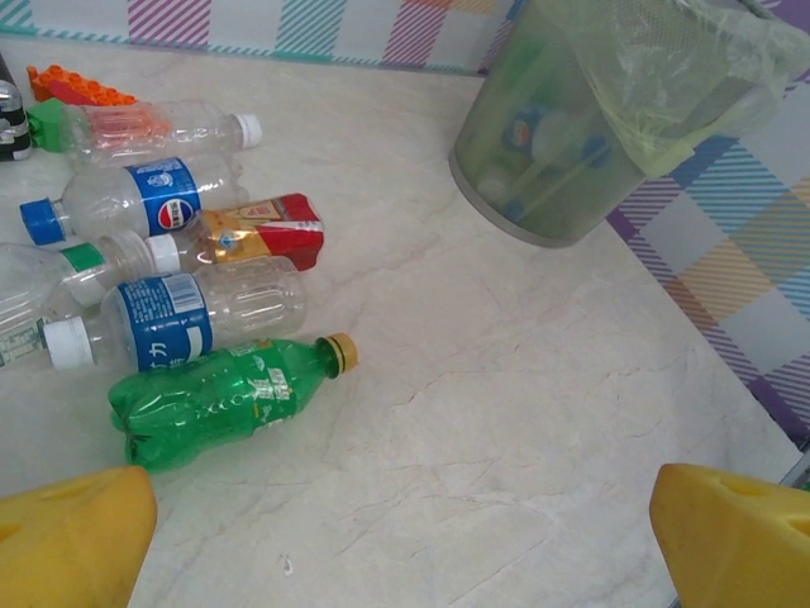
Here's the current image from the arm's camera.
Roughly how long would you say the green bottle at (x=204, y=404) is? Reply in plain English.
Around 0.156 m, longest side.
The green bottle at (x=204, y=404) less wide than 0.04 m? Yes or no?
no
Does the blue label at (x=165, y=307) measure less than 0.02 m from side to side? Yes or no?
no
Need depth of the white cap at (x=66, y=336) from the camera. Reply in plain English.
That's 0.290 m.
